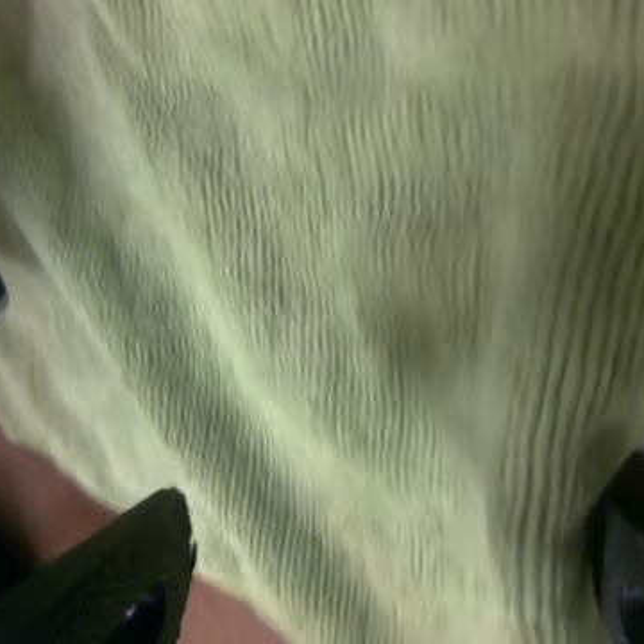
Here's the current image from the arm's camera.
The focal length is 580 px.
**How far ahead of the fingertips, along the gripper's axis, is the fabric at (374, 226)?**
2.4 cm

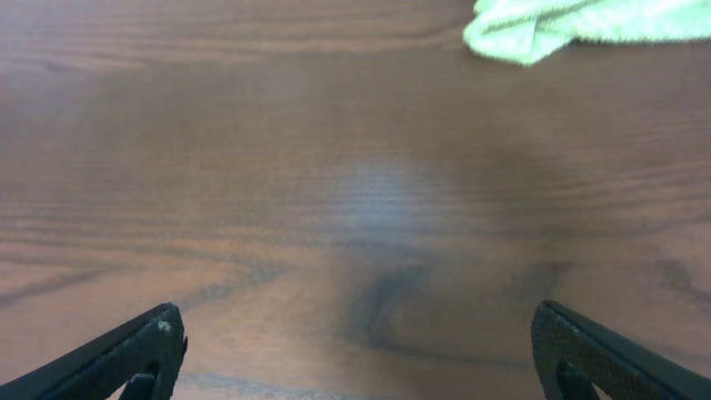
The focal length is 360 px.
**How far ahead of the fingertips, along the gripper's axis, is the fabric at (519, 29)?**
21.4 cm

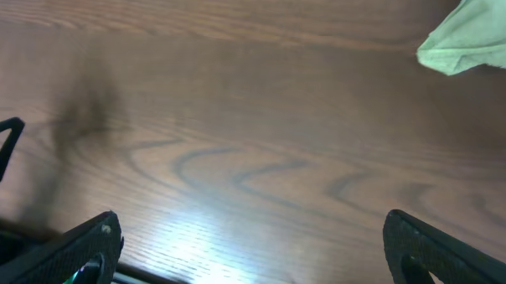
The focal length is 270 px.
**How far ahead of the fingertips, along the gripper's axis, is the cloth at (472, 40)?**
28.1 cm

